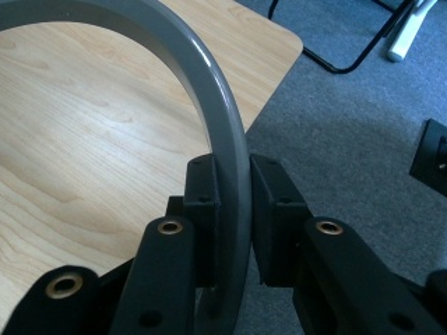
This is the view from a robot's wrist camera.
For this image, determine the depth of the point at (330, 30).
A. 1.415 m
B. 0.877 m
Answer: A
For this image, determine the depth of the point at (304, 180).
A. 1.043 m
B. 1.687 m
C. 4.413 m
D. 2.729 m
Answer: A
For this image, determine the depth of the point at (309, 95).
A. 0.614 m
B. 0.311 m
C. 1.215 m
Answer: C
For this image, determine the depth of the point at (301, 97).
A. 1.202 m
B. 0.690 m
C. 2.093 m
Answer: A
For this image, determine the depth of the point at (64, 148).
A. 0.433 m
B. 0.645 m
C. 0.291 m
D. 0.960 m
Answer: C
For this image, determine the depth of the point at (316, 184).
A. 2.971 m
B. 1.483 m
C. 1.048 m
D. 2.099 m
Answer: C
